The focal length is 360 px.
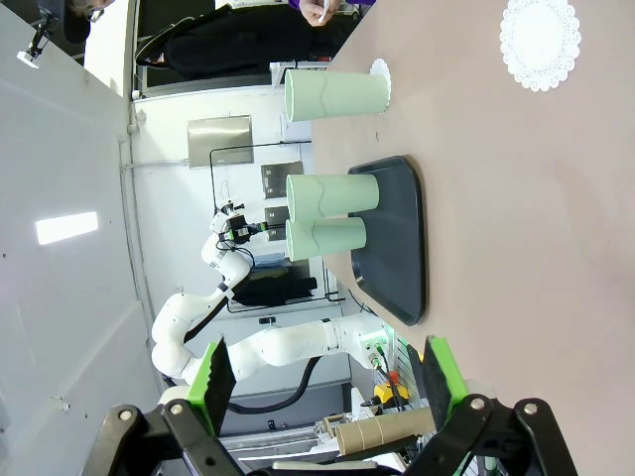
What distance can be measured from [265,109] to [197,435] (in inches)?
180.48

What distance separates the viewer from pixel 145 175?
13.268 ft

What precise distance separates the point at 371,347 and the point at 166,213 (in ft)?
12.48

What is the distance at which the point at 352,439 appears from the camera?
0.73 meters

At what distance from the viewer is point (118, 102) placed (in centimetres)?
356.0

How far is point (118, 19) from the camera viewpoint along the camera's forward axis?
10.992 ft

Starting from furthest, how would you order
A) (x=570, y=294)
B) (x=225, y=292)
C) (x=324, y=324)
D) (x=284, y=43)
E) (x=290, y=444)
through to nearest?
(x=290, y=444) > (x=284, y=43) > (x=225, y=292) > (x=324, y=324) > (x=570, y=294)

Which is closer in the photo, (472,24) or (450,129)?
(472,24)

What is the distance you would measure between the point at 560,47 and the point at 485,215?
7.52 inches

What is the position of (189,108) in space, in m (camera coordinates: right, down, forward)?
(-1.668, -1.735, 4.057)

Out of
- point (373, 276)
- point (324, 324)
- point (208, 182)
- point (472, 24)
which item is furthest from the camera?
point (208, 182)

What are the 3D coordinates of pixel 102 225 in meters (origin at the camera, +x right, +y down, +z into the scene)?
(-2.192, -0.220, 3.127)

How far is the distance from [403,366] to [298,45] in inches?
80.61

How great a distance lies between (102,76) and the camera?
3.45 metres

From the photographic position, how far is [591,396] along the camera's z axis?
0.707 ft

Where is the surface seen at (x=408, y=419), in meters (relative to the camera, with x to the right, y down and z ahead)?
(0.201, 0.406, 0.768)

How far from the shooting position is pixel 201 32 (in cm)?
191.1

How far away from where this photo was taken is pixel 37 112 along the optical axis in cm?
188.1

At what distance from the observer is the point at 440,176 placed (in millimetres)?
431

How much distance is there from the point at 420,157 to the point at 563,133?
255mm

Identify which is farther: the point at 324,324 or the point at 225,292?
the point at 225,292

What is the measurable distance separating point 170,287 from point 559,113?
4.58m

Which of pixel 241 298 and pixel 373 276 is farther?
pixel 241 298
